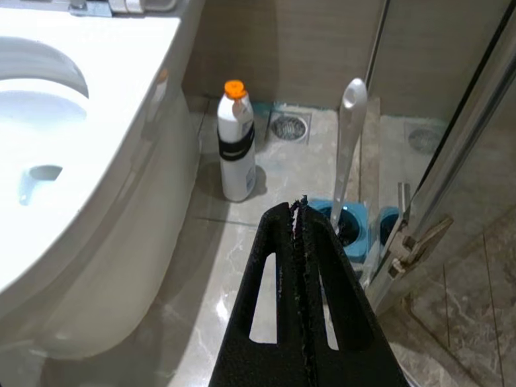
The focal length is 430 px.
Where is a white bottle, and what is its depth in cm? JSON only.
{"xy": [235, 116], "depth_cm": 71.0}
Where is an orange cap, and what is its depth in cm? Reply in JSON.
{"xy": [235, 90], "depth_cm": 68.3}
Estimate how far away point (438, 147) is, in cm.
38.1
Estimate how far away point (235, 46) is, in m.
0.934
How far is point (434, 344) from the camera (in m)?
0.706
